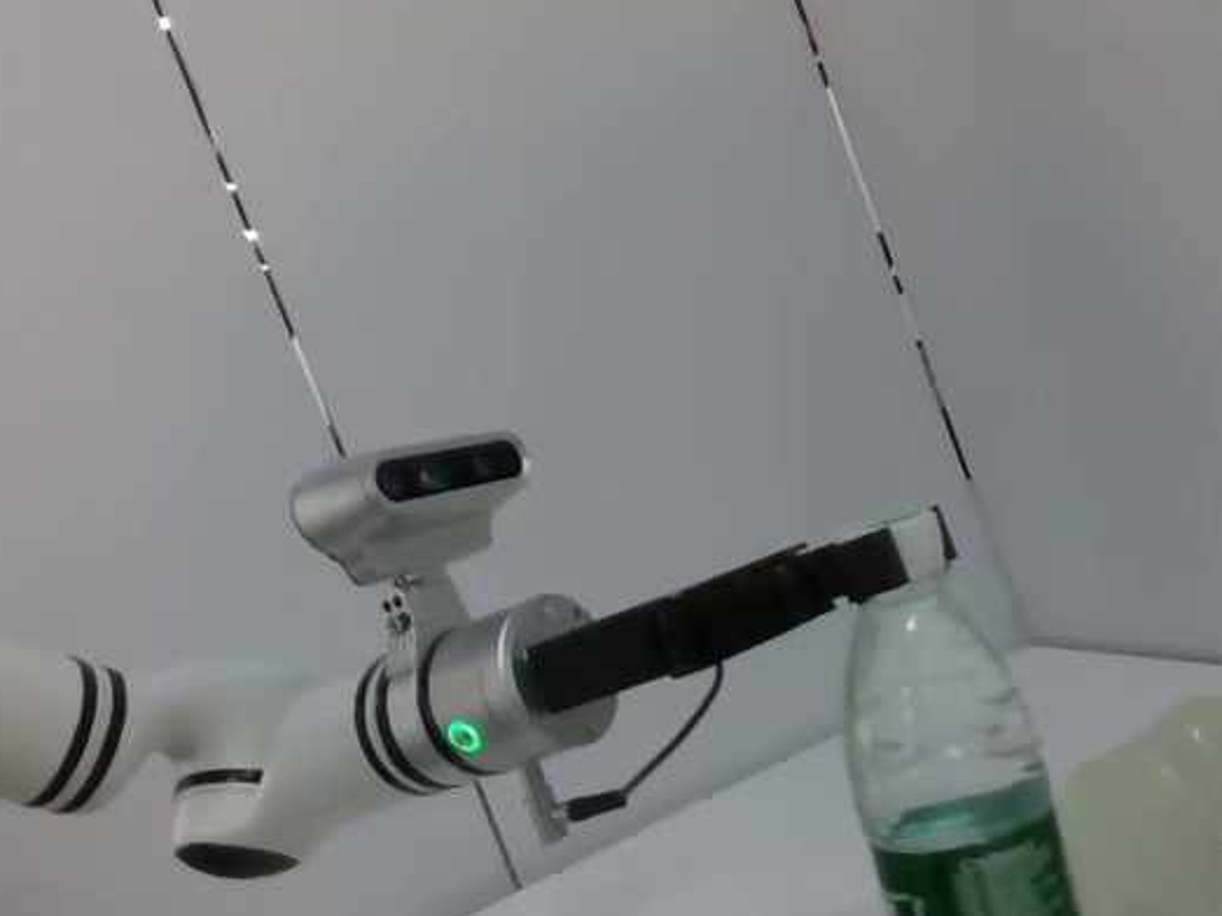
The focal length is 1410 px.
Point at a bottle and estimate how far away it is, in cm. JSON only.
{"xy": [949, 779], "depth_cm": 41.5}
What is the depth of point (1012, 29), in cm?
79.7
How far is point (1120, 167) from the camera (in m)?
0.758
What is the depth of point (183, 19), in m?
0.895
